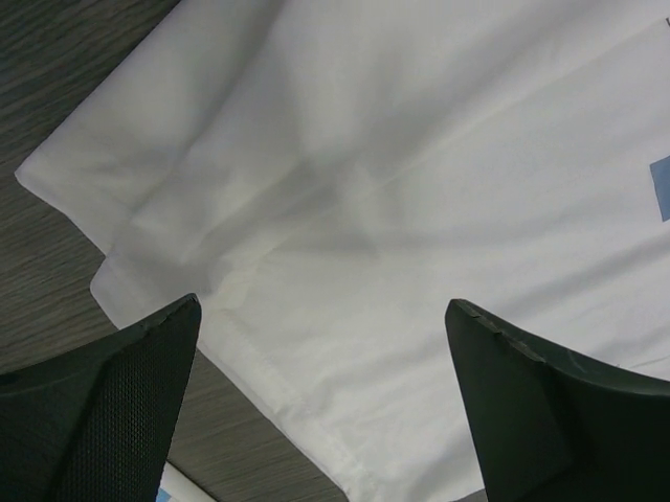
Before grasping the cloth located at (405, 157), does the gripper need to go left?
No.

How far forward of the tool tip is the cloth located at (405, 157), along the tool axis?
~6.1 cm.

